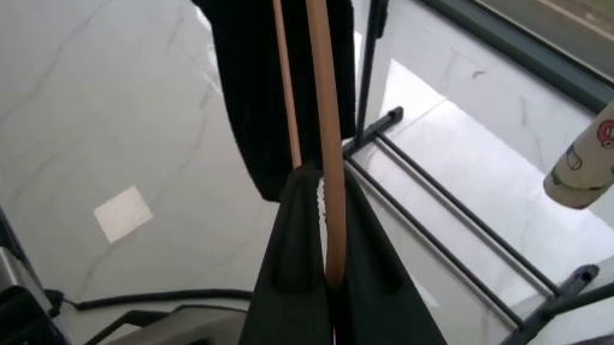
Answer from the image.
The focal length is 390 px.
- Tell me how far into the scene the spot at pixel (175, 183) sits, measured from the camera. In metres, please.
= 1.209
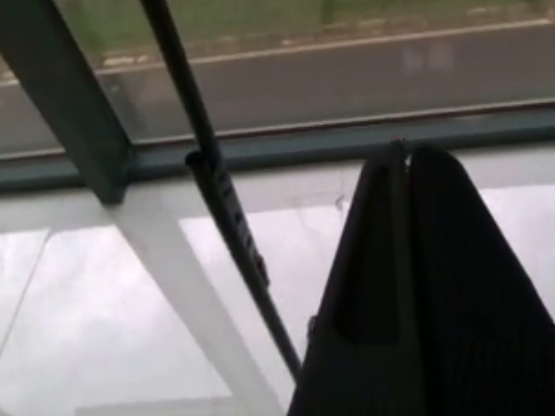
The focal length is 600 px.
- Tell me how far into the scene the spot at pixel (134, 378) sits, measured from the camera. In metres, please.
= 1.300
